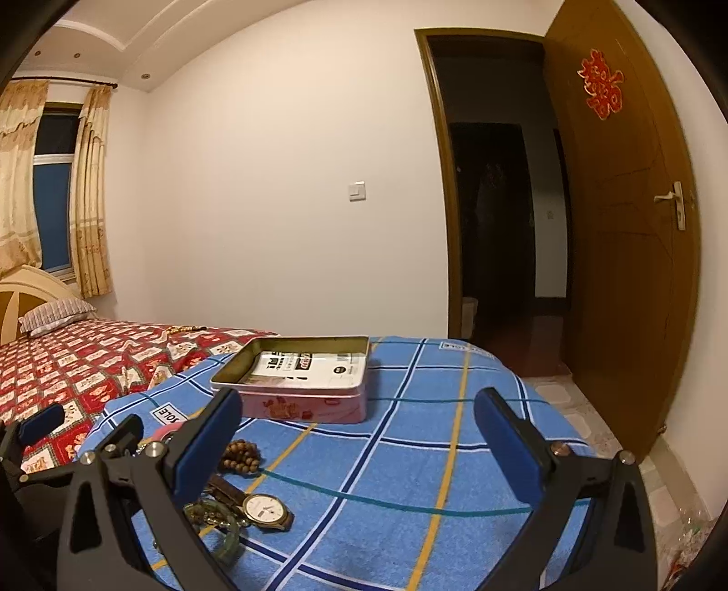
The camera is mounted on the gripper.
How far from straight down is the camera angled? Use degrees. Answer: Approx. 78 deg
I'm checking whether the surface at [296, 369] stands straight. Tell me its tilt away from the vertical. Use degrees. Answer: Approx. 79 deg
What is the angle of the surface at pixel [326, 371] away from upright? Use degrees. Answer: Approx. 83 deg
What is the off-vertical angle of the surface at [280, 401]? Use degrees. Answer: Approx. 2 deg
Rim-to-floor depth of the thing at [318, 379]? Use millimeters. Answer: Approx. 42 mm
